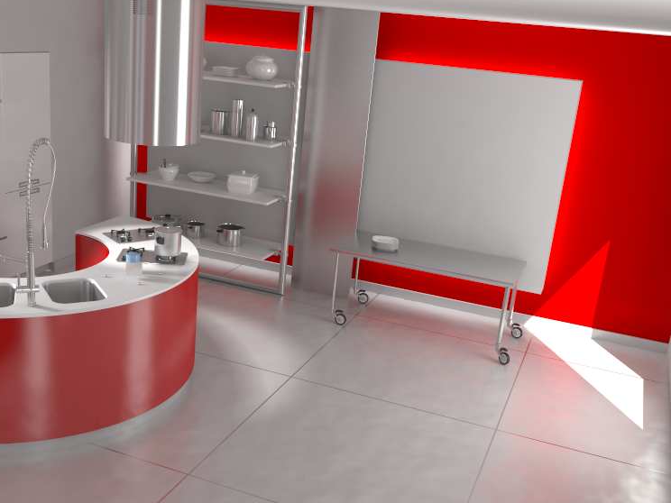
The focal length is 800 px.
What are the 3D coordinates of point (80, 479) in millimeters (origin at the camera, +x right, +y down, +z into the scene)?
(-1411, 1261, 4327)

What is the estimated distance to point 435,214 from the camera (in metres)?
7.17

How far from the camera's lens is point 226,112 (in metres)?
7.20

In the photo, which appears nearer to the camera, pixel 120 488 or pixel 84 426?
pixel 120 488

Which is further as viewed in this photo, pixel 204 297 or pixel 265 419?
pixel 204 297

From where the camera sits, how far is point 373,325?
7.00 m

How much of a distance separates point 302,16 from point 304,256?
86.1 inches

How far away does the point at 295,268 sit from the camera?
7696 mm

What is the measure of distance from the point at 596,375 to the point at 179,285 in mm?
3473

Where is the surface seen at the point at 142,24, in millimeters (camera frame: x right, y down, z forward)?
(-1186, -1395, 4920)

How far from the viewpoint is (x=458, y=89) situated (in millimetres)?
6845

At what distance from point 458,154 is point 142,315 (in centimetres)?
338

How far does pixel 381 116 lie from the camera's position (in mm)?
7128

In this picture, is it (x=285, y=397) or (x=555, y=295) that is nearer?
(x=285, y=397)

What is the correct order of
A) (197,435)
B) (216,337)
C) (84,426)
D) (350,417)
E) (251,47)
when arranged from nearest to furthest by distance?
(84,426) < (197,435) < (350,417) < (216,337) < (251,47)

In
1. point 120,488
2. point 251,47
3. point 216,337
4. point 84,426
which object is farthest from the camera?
point 251,47

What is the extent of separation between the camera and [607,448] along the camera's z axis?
5.30 meters

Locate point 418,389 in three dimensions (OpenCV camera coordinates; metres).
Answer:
(0.61, 1.01, 5.86)

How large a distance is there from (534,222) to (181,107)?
326 cm

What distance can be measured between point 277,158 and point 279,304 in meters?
1.39

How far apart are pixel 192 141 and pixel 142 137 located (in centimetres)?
36

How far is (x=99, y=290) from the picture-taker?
475 centimetres

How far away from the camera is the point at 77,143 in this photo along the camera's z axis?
7.56 m
